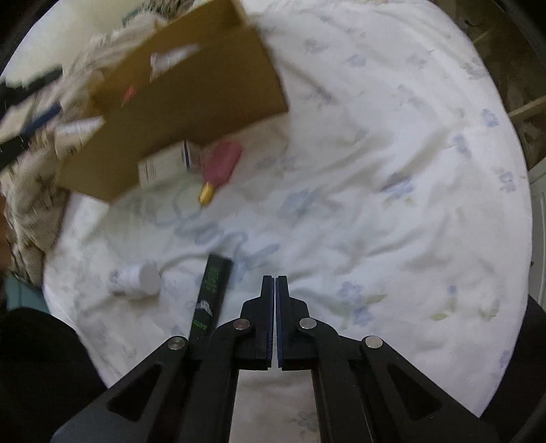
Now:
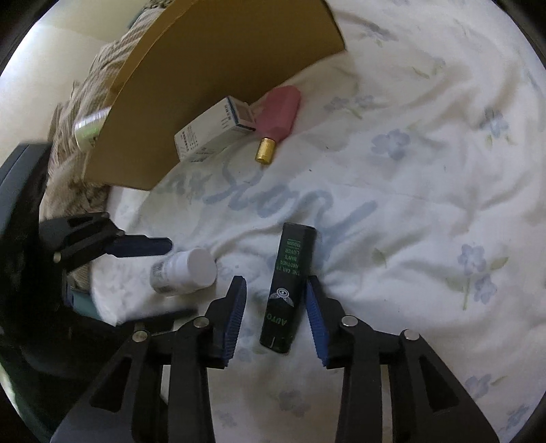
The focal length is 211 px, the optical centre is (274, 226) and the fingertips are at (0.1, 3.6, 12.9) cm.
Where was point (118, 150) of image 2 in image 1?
[89, 163]
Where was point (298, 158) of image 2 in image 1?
[228, 204]
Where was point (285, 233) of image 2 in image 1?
[210, 261]
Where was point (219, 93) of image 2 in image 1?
[179, 136]
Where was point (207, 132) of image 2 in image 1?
[164, 166]
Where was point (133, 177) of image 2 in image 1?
[98, 191]
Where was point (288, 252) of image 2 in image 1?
[210, 275]
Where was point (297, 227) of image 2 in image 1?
[218, 258]
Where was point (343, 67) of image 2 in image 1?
[281, 128]
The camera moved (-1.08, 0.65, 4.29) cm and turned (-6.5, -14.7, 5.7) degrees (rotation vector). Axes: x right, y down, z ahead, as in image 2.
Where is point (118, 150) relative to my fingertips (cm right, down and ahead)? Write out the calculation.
In image 1: (89, 163)
Lens distortion: too large to triangulate
Depth ≈ 17.0 cm
Right of the camera ≈ -16.8 cm
Down from the camera ≈ -8.3 cm
Offset = (right, down, depth) - fingertips = (-16.8, -8.3, 17.0) - (0.1, 3.6, 12.9) = (-16.9, -11.9, 4.1) cm
Is that point where the fingertips would close? no
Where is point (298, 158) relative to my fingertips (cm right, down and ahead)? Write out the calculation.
In image 1: (228, 204)
Lens distortion: too large to triangulate
Depth ≈ 12.5 cm
Right of the camera ≈ 1.5 cm
Down from the camera ≈ -4.2 cm
Offset = (right, down, depth) - fingertips = (1.5, -4.2, 12.5) - (0.1, 3.6, 12.9) = (1.4, -7.8, -0.4) cm
Is that point where the fingertips would close? no
